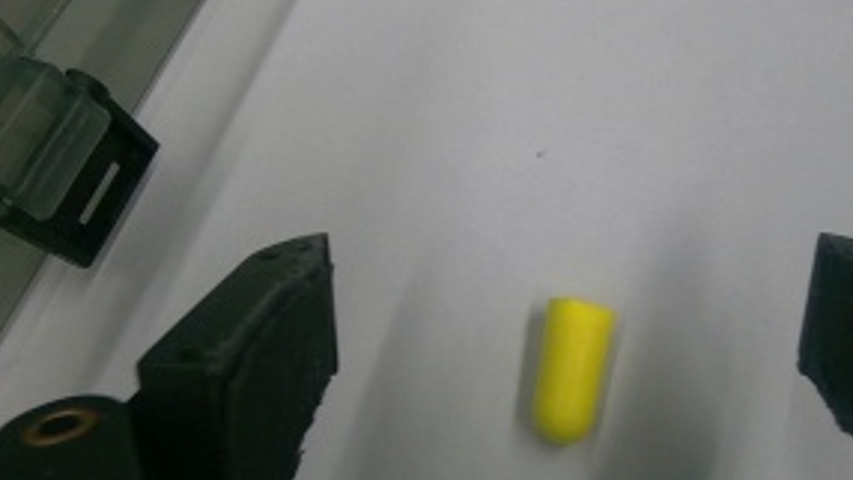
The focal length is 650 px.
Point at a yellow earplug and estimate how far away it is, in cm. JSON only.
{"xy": [571, 359], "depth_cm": 11.4}
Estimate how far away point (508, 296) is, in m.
0.129
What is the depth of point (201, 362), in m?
0.062
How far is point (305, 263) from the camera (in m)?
0.085
